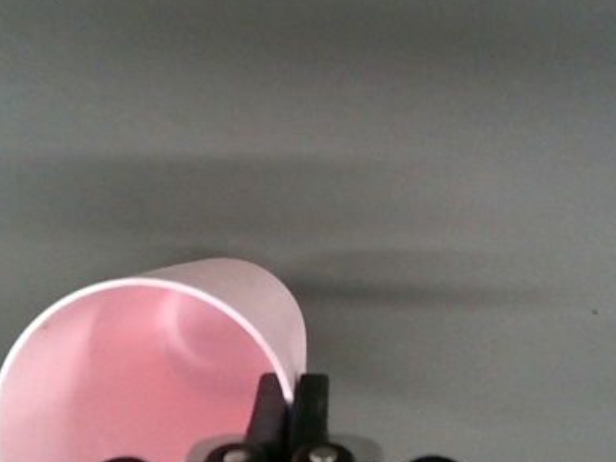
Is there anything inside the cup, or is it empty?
The cup looks empty.
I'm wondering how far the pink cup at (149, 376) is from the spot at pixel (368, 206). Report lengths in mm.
109 millimetres.
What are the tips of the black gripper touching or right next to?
They are at the rim of the pink cup.
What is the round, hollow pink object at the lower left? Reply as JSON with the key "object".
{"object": "cup"}
